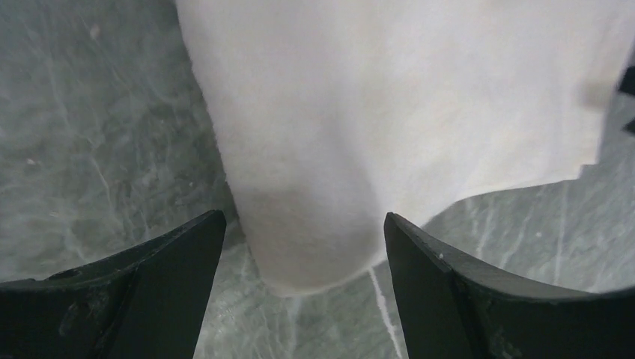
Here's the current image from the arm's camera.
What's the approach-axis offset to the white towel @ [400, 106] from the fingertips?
5.8 cm along the approach axis.
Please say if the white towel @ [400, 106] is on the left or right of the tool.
Right, no doubt.
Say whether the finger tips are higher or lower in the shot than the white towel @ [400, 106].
The finger tips are lower in the shot.
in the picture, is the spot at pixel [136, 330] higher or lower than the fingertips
The spot at pixel [136, 330] is lower in the picture.
